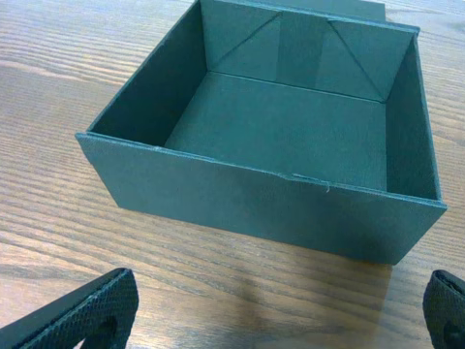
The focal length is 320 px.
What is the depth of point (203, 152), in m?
0.27
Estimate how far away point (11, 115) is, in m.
0.28
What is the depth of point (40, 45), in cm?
35.3
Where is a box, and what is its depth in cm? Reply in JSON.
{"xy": [258, 139], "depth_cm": 28.4}
